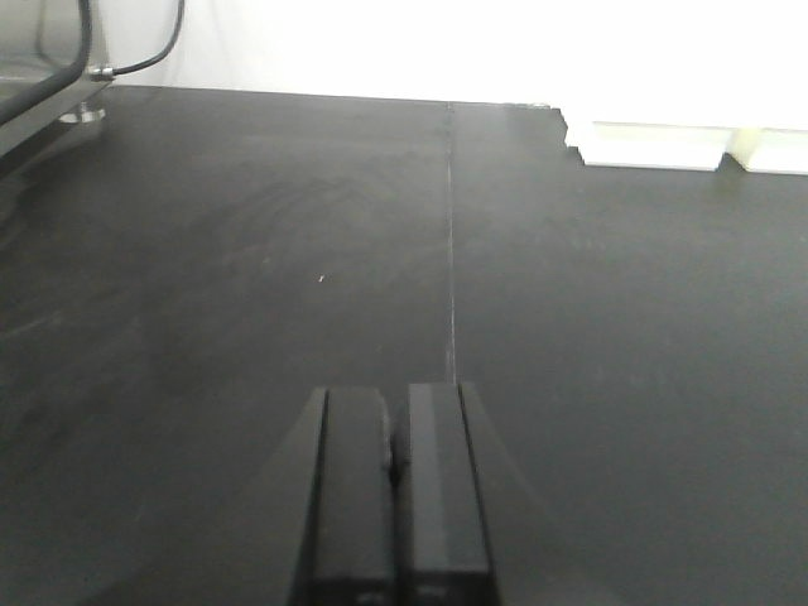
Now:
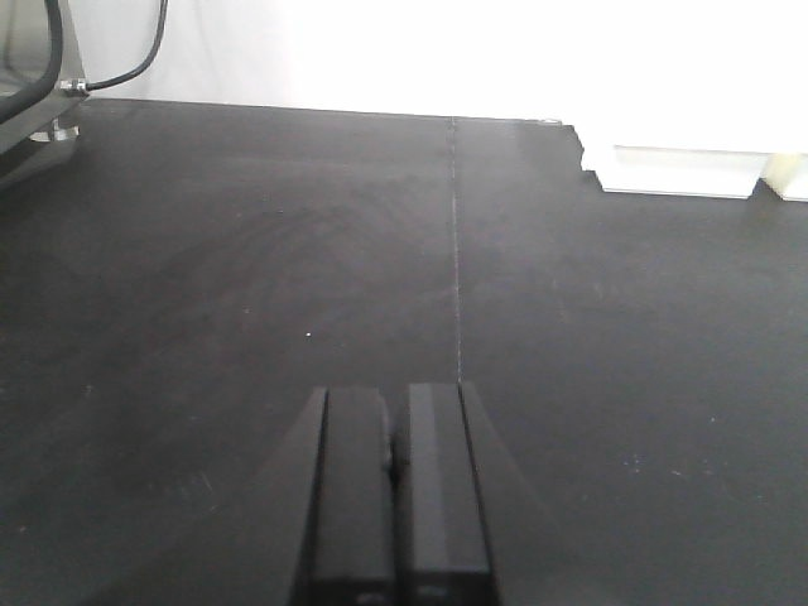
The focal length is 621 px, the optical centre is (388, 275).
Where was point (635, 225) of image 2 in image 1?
[612, 193]
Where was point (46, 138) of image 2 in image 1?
[74, 119]
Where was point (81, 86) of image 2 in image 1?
[107, 71]
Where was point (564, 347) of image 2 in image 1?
[543, 289]
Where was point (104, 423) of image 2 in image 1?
[150, 343]
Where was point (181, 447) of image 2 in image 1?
[216, 361]
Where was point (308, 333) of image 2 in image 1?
[321, 278]
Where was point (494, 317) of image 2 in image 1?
[483, 265]
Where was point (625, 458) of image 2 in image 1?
[590, 370]
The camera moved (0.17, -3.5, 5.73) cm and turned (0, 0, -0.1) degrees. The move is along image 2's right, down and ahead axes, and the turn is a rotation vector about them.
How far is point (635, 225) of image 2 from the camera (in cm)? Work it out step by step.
Same point in image 1: (612, 193)
Lens distortion: small
Corrected for the turn = (612, 193) rotated by (0, 0, 0.1) degrees = (612, 193)
Parallax in y = 193 - 225 = -32 px
Pixels from centre = 193 - 275 = -82 px
Depth = (focal length * move down - pixels from centre * move ahead) / parallax = (621 * (-3.5) - (-82) * 5.73) / (-32) = (-2173.5 - (-469.86)) / (-32) = -1703.64 / (-32) = 53.2 cm
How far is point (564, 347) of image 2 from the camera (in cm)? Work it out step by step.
Same point in image 1: (543, 289)
Lens distortion: small
Corrected for the turn = (543, 289) rotated by (0, 0, 0.1) degrees = (543, 289)
Parallax in y = 289 - 347 = -58 px
Pixels from centre = 289 - 275 = 14 px
Depth = (focal length * move down - pixels from centre * move ahead) / parallax = (621 * (-3.5) - 14 * 5.73) / (-58) = (-2173.5 - 80.22) / (-58) = -2253.72 / (-58) = 38.9 cm
